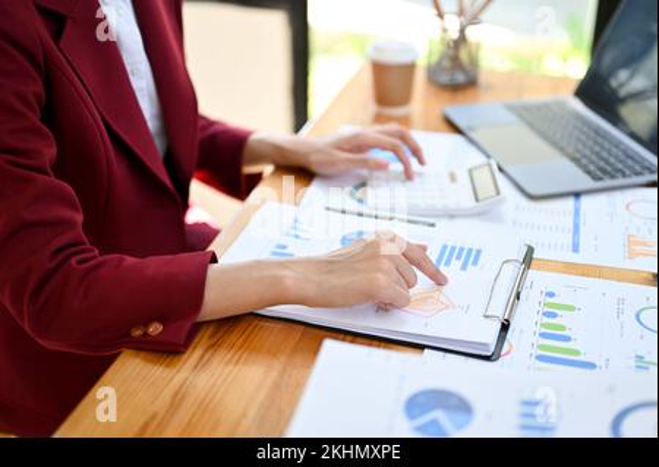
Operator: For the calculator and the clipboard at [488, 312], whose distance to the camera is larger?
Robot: the calculator
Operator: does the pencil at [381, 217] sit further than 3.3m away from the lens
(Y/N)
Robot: N
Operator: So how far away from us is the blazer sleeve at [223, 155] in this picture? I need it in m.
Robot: 1.7m
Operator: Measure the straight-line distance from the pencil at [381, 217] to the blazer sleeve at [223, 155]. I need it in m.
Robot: 0.3m
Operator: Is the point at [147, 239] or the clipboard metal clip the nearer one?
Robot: the clipboard metal clip
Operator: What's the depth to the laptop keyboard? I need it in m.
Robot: 1.6m
